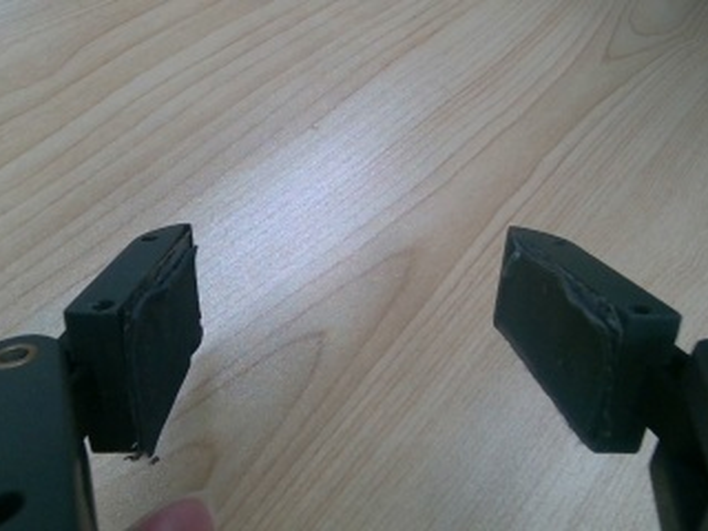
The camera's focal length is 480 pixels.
Depth to pixel (268, 80), please. [m]

Roughly 0.168 m

Depth to pixel (691, 125), please. [m]

Roughly 0.207 m

Depth to pixel (439, 91), please. [m]

Roughly 0.183 m

Depth to pixel (633, 490), please. [m]

Roughly 0.134 m

Depth to pixel (527, 352), please. [m]

Roughly 0.099 m

Depth to pixel (107, 21), please. [m]

Roughly 0.163 m

